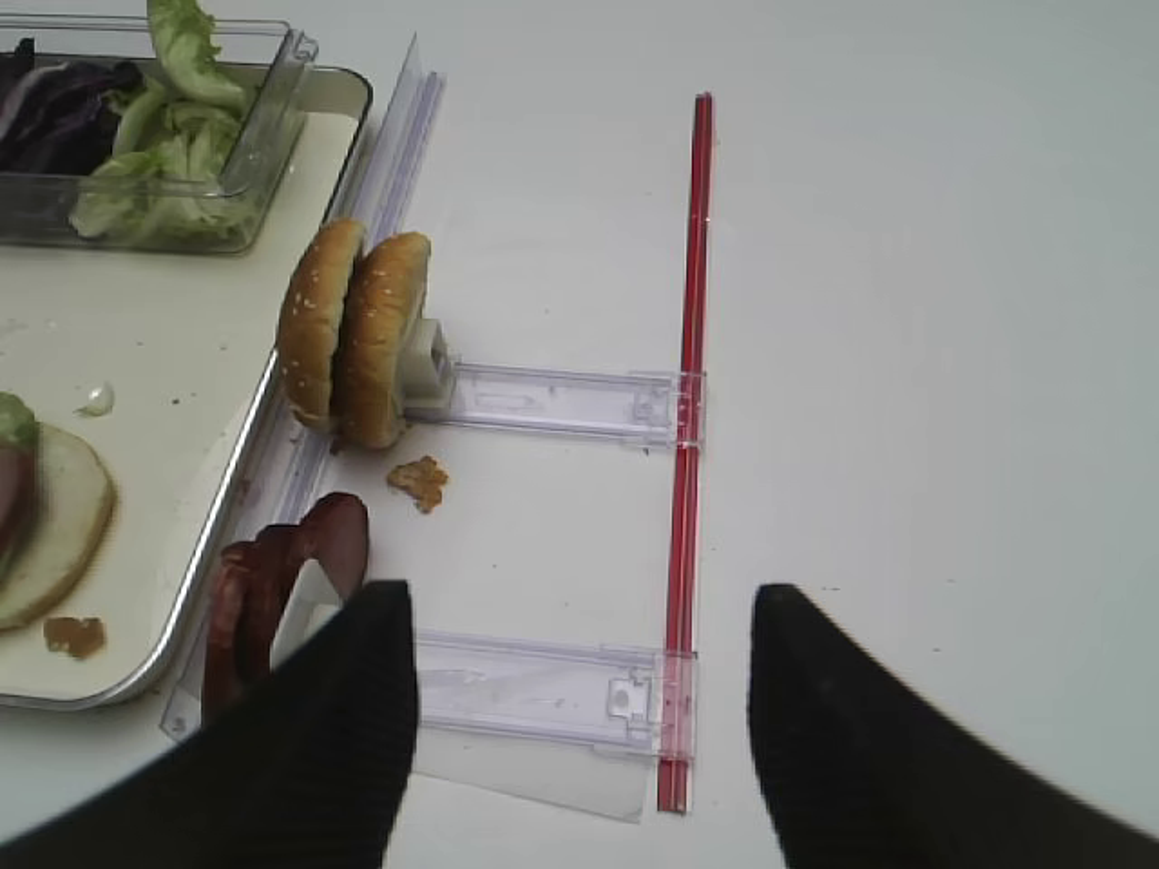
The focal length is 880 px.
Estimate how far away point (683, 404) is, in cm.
40.1
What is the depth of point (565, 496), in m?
0.375
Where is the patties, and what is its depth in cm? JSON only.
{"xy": [274, 580], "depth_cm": 29.5}
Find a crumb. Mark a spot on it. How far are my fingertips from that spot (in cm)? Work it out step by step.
Where the fingertips would meet: pixel (583, 651), depth ≈ 11.9 cm
Crumb: pixel (421, 482), depth ≈ 37.8 cm
Ahead = object depth − fingertip depth = 37.8 − 11.9 = 25.9 cm
Right of the fingertips ≈ -7.0 cm
Down from the fingertips ≈ -0.1 cm
Distance = √(ahead² + right² + down²) = √(25.9² + (-7.0)² + (-0.1)²) = 26.8 cm
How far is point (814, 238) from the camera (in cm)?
45.9
